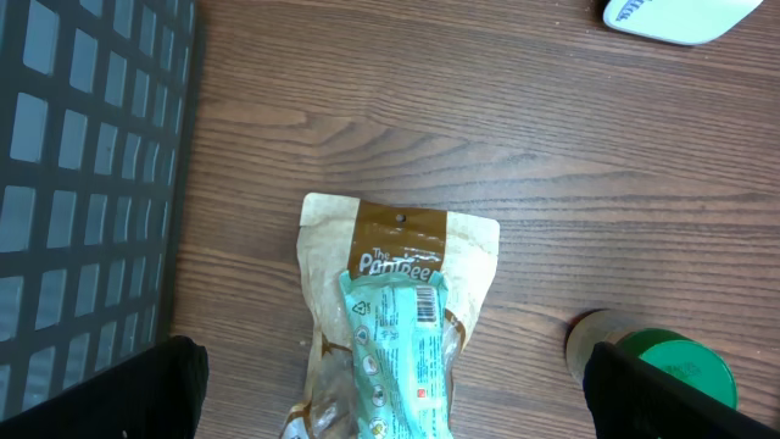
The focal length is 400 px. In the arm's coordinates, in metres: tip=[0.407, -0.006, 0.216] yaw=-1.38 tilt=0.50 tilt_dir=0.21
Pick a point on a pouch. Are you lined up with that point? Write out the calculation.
Pouch: pixel (402, 244)
Spot straight below the gripper: (391, 279)
Error right in the picture ~ 0.008 m
Error up in the picture ~ 0.024 m
Picture right, in the arm's axes = (cos(yaw), sin(yaw)) = (cos(-1.38), sin(-1.38)) = (0.190, -0.982)
Picture up, in the arm's axes = (-sin(yaw), cos(yaw)) = (0.982, 0.190)
Move = error right * picture right + error up * picture up = 0.008 * (0.190, -0.982) + 0.024 * (0.982, 0.190) = (0.025, -0.003) m
New position = tip + move = (0.407, -0.006) + (0.025, -0.003) = (0.432, -0.009) m
Length of the move = sqrt(0.025**2 + (-0.003)**2) = 0.025 m
Lined up (within 0.02 m)? 0.025 >= 0.02, so no
